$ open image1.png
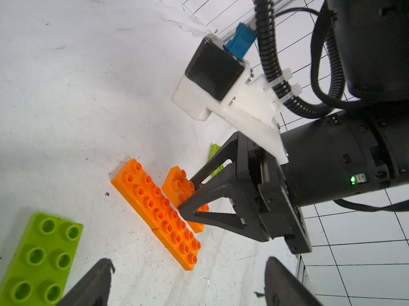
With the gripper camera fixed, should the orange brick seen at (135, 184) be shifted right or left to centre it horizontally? right
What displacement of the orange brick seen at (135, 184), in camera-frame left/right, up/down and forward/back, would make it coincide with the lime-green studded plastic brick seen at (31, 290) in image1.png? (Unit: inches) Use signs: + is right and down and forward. [-1.5, 1.6, -3.3]
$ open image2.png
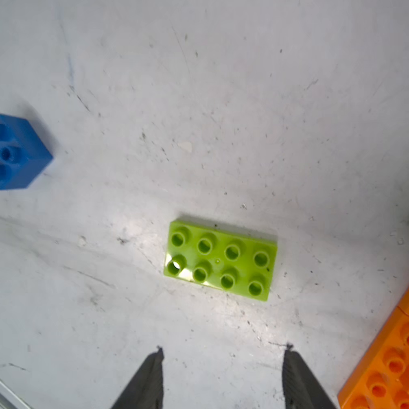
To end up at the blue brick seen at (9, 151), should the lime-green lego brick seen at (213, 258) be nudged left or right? left
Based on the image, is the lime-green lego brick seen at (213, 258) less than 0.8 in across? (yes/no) no
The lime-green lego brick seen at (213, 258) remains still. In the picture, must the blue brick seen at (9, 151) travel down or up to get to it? down
